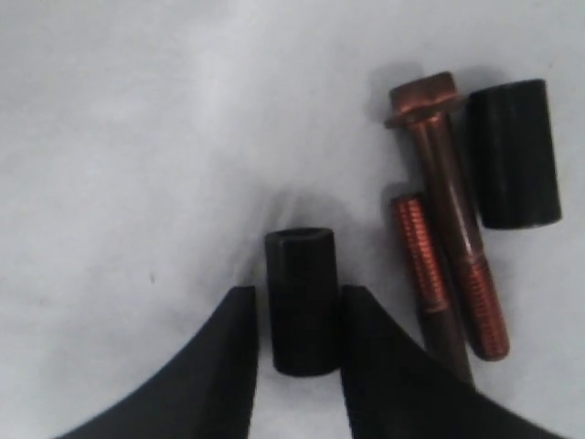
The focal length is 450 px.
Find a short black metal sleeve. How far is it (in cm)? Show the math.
Location: (302, 267)
Edge pixels: (270, 304), (338, 300)
Span in pixels = √((338 - 270)² + (304 - 300)²) = 68 px
Actual span ≈ 1.7 cm
Depth = focal length × actual span / span in pixels = 450 × 1.7 / 68 = 11.2 cm
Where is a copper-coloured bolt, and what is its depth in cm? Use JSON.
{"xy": [437, 315], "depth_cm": 11.4}
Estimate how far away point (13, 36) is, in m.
0.118
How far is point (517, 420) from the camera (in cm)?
6.3
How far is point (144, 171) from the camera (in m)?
0.122
